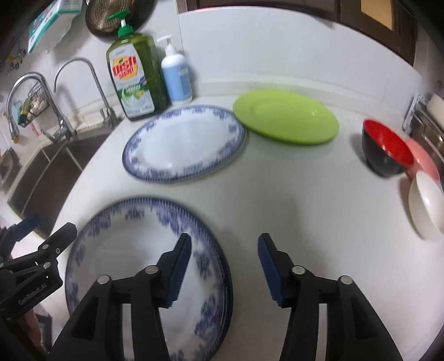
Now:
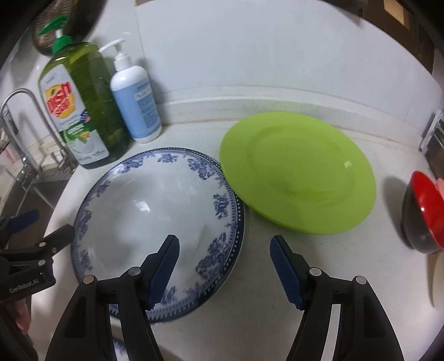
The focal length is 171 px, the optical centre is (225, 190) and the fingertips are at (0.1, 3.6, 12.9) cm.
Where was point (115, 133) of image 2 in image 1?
[160, 96]
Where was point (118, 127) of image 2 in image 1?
[163, 92]
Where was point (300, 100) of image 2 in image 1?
[289, 83]
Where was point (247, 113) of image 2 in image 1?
[251, 90]
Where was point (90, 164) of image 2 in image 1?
[136, 117]
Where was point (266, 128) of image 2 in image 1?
[263, 99]
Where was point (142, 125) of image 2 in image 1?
[180, 93]
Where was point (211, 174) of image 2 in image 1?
[227, 117]
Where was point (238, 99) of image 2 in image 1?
[245, 81]
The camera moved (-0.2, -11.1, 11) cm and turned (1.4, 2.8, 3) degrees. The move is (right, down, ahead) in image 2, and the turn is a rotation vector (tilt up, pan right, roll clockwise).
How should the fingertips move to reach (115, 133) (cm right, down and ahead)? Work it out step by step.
In image 1: (160, 96)
Lens distortion: too large to triangulate
Depth ≈ 22.0 cm
Right of the camera ≈ -17.4 cm
Down from the camera ≈ -9.1 cm
Offset = (right, down, depth) − fingertips = (-17.4, -9.1, 22.0) − (0.1, 3.6, 12.9) = (-17.5, -12.7, 9.1) cm
Between the fingers? no
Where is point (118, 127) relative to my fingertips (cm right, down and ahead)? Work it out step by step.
In image 1: (163, 92)
Lens distortion: too large to triangulate
Depth ≈ 22.2 cm
Right of the camera ≈ -17.1 cm
Down from the camera ≈ -10.2 cm
Offset = (right, down, depth) − fingertips = (-17.1, -10.2, 22.2) − (0.1, 3.6, 12.9) = (-17.2, -13.8, 9.3) cm
Between the fingers? no
